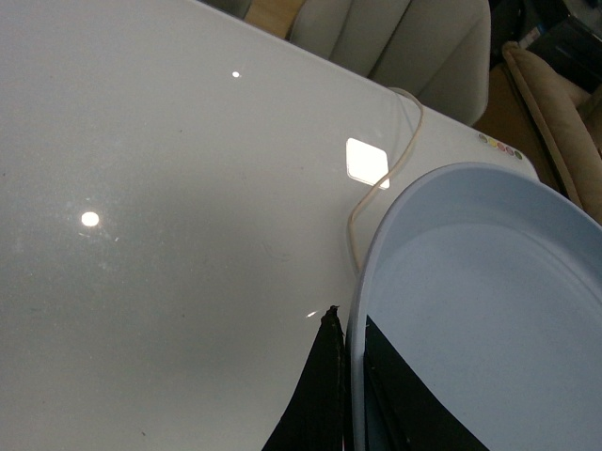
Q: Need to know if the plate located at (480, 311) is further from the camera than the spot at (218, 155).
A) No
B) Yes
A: A
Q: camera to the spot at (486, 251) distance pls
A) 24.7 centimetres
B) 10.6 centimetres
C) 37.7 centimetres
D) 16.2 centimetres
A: D
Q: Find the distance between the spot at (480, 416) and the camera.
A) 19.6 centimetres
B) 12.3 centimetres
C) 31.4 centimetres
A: B
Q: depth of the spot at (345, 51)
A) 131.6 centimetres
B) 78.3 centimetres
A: B
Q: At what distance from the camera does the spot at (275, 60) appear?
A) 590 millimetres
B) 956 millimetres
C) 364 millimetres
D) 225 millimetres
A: A
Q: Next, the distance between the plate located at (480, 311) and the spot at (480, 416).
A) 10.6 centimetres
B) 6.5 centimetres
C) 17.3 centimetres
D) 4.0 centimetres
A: D
